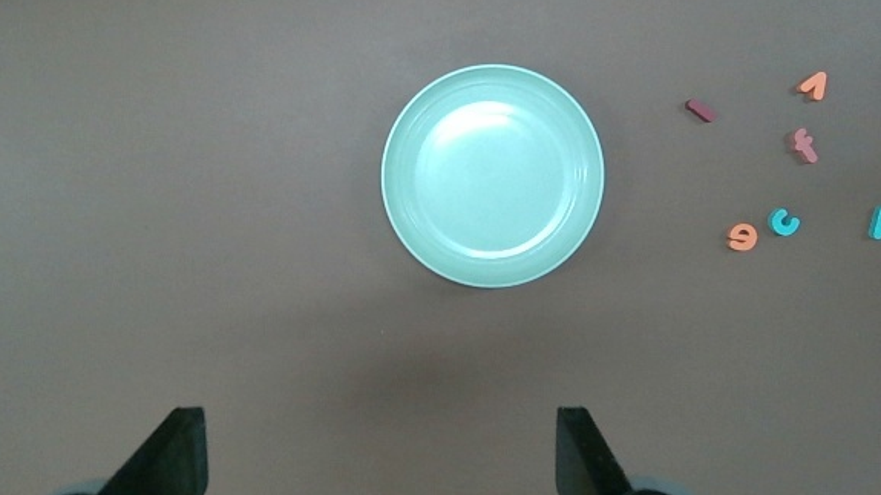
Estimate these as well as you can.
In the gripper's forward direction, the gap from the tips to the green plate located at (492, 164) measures 15.1 inches.
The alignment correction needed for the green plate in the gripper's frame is 3.0 inches right and 2.2 inches up.
